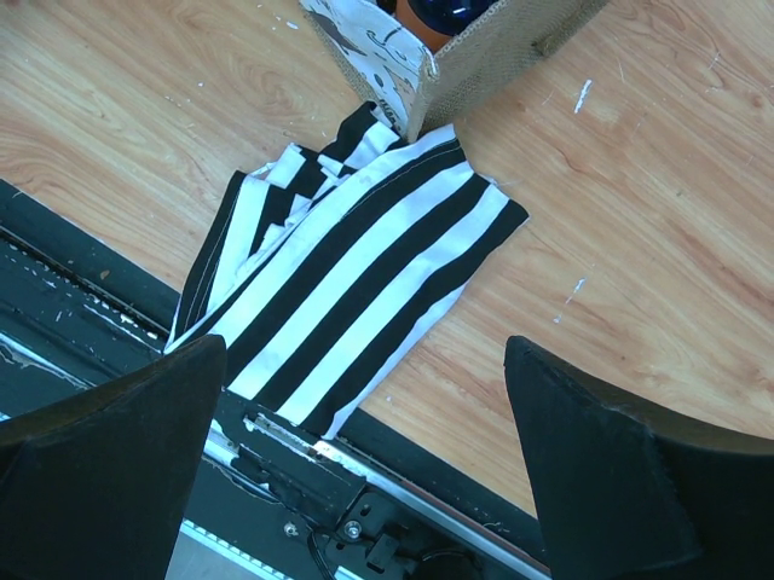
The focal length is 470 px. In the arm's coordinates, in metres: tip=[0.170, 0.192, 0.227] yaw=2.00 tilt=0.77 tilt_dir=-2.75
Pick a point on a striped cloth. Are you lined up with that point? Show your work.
Striped cloth: at (340, 253)
Where the gripper would land, going straight down: (362, 288)
Offset right in the picture ≈ -0.016 m
Offset up in the picture ≈ 0.026 m
Picture right, in the arm's axes = (cos(yaw), sin(yaw)) = (cos(2.00), sin(2.00)) = (-0.416, 0.909)
Picture up, in the arm's axes = (-sin(yaw), cos(yaw)) = (-0.909, -0.416)
Move = offset right * picture right + offset up * picture up = -0.016 * (-0.416, 0.909) + 0.026 * (-0.909, -0.416) = (-0.017, -0.025) m
Goal = tip + move = (0.170, 0.192) + (-0.017, -0.025) = (0.153, 0.167) m
Distance to move = sqrt((-0.017)^2 + (-0.025)^2) = 0.030 m
Lined up (within 0.02 m)? 0.030 >= 0.02, so no
